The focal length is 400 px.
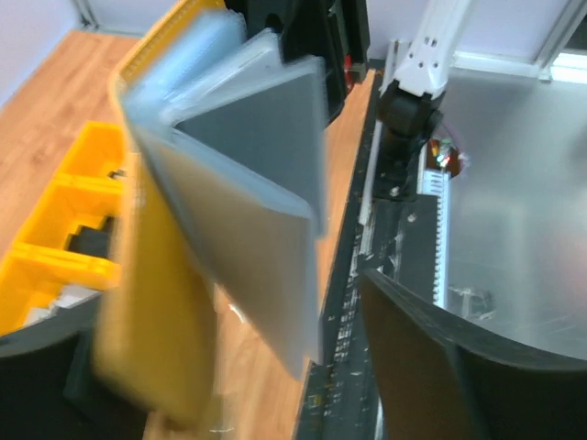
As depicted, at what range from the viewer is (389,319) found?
11.5 centimetres

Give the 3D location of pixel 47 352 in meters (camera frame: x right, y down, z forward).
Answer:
(-0.044, 0.024, 0.067)

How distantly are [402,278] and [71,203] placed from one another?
502 mm

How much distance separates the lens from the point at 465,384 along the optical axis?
7.2cm

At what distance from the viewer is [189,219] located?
0.12m

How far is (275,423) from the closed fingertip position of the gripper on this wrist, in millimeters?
387

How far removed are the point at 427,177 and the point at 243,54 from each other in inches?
22.22

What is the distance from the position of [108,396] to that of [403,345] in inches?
2.90

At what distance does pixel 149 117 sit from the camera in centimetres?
11.9

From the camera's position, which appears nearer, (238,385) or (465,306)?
(238,385)

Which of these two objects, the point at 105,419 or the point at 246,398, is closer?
the point at 105,419

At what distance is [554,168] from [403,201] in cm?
26.6

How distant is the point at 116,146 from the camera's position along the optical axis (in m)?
0.65

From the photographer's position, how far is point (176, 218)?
11.8 cm

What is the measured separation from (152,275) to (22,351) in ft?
0.11

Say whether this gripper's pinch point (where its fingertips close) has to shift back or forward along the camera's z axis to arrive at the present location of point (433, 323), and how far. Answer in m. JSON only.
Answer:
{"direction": "back", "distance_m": 0.055}

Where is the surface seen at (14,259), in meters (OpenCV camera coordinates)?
(-0.367, 0.052, 0.491)

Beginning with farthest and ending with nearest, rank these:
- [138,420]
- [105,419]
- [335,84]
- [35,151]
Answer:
[35,151] → [335,84] → [138,420] → [105,419]

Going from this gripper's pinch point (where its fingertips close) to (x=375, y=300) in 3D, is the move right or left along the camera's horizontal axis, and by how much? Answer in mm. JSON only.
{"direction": "right", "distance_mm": 37}

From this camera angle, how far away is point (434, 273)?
56.9 cm

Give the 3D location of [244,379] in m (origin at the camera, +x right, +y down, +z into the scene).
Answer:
(-0.062, 0.200, 0.491)

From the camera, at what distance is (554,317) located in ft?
1.77

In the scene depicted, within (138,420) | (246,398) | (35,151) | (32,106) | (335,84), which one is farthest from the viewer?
(32,106)

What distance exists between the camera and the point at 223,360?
502mm

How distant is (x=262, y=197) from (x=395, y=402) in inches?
2.66

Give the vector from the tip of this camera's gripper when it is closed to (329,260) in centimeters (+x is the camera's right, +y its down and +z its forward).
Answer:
(6.2, 3.9, 43.3)
